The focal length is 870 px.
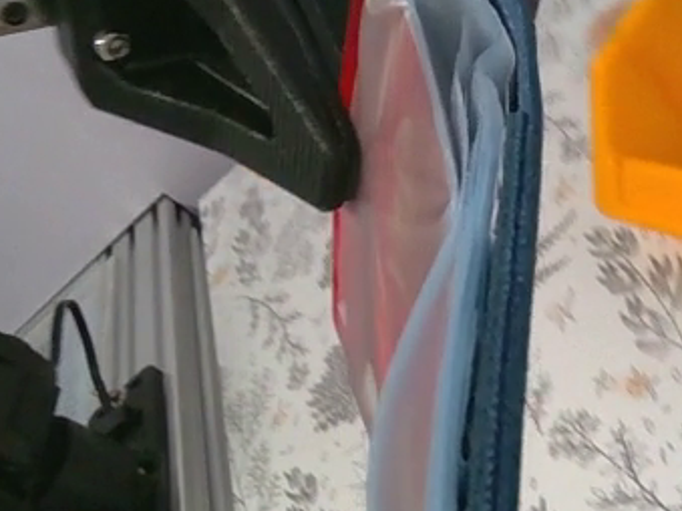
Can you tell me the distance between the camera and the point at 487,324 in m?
0.086

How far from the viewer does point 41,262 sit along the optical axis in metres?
0.800

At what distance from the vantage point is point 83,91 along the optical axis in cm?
18.1

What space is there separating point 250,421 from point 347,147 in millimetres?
404

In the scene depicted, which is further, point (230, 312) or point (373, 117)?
point (230, 312)

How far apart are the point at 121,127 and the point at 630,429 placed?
530 mm

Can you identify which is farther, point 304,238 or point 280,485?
point 304,238

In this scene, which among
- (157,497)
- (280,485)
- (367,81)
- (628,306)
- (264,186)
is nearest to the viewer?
(367,81)

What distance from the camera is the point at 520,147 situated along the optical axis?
0.093m

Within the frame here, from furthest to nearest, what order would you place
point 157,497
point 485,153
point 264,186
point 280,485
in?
point 264,186, point 157,497, point 280,485, point 485,153

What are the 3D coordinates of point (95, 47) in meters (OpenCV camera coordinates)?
(-0.046, -0.039, 0.172)

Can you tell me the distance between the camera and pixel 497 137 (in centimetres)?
9.3

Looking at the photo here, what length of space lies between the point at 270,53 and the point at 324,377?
36.7cm

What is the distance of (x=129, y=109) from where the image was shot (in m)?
0.176

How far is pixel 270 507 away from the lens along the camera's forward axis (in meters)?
0.461

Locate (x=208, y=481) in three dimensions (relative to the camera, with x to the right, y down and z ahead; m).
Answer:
(-0.077, 0.133, 0.511)

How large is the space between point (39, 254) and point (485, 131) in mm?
753

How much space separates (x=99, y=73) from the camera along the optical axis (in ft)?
0.575

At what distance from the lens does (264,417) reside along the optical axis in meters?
0.509

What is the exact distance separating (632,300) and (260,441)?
234 mm

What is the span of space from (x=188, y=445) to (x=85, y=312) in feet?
0.842

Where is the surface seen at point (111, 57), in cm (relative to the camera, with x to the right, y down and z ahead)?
(-4.3, -3.8, 17.4)
